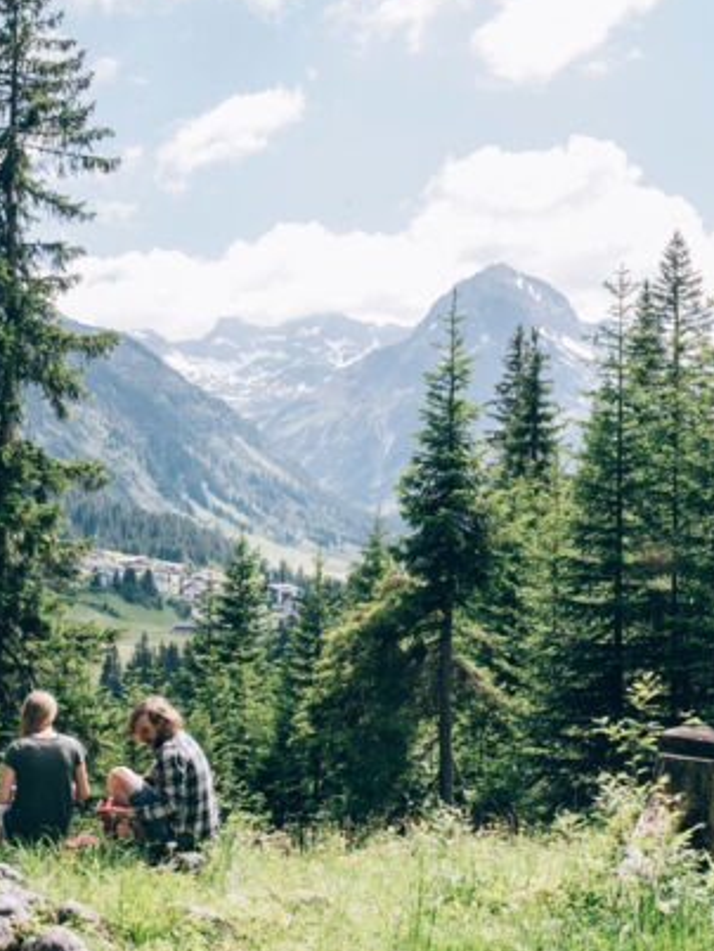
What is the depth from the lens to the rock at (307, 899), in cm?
534.4
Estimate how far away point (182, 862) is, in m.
6.121
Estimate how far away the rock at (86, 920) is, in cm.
462.9
